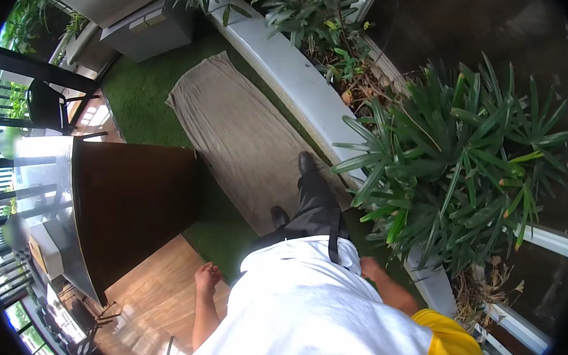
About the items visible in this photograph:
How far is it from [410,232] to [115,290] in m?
2.506

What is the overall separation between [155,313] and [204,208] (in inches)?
53.92

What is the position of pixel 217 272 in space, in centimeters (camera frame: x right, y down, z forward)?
(-23.3, 33.5, 64.5)

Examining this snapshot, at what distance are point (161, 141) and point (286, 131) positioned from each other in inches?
34.52

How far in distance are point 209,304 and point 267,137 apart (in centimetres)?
100.0

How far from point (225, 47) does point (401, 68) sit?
46.31 inches

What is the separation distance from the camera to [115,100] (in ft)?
4.037

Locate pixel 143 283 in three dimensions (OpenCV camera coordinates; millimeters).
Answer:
(-1245, 959, 1334)

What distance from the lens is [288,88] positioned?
0.816m

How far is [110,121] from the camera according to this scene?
1.306 meters

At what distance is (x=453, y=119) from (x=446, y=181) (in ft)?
0.583

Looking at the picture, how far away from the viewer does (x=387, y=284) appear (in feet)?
1.533

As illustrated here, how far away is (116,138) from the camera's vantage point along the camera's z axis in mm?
1223

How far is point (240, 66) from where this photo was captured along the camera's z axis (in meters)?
1.201

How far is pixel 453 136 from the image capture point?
0.355m

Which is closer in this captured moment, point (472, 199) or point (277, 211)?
point (472, 199)

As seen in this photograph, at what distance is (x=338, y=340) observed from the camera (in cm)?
17.6

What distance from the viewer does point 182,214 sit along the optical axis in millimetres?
1163

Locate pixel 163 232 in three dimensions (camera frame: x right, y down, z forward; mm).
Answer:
(-710, 331, 1039)
